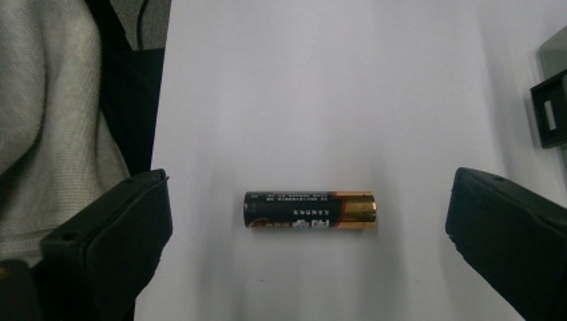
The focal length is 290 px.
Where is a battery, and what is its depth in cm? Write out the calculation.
Position in the image: (308, 209)
Opposite edges: (244, 210), (376, 210)
Apparent size = 376 - 244 = 132 px
True size ≈ 4.9 cm
Distance = focal length * true size / apparent size = 290 * 4.9 / 132 = 10.8 cm
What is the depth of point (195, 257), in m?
0.12
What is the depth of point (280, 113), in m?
0.13
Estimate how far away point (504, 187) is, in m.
0.07
